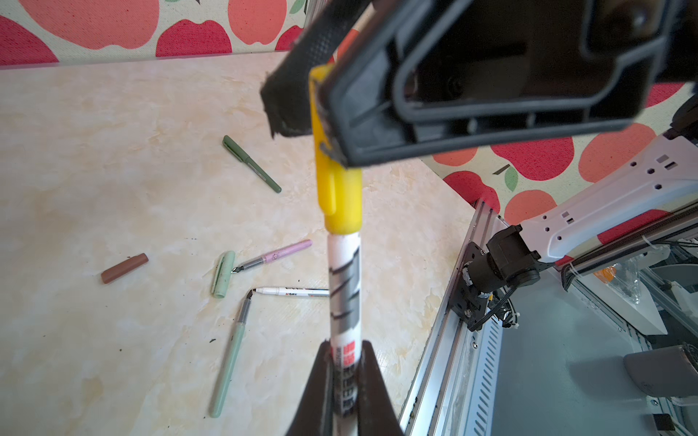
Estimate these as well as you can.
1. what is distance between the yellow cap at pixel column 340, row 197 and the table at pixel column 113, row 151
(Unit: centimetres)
The straight-line distance between the yellow cap at pixel column 340, row 197 and the table at pixel column 113, row 151 is 44.2 centimetres.
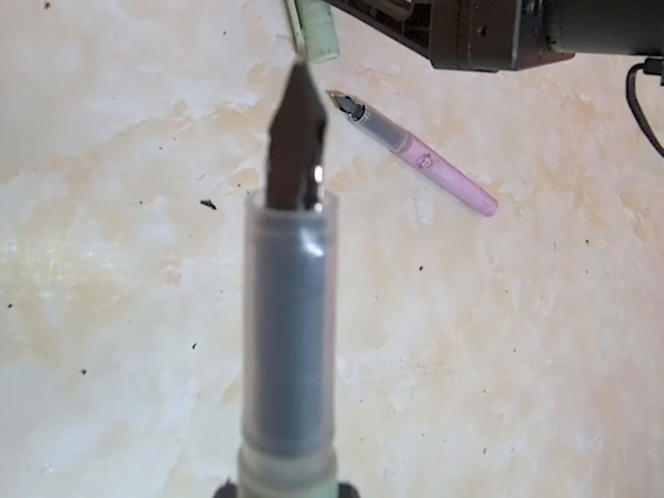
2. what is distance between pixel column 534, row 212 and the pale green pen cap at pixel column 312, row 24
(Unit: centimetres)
The straight-line distance between pixel column 534, row 212 and the pale green pen cap at pixel column 312, row 24 is 19.5 centimetres.
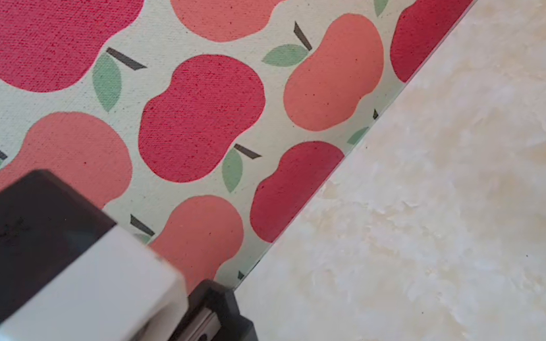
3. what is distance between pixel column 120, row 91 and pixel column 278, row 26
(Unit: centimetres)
The straight-line distance between pixel column 120, row 91 and pixel column 278, row 26 is 21.6 centimetres.
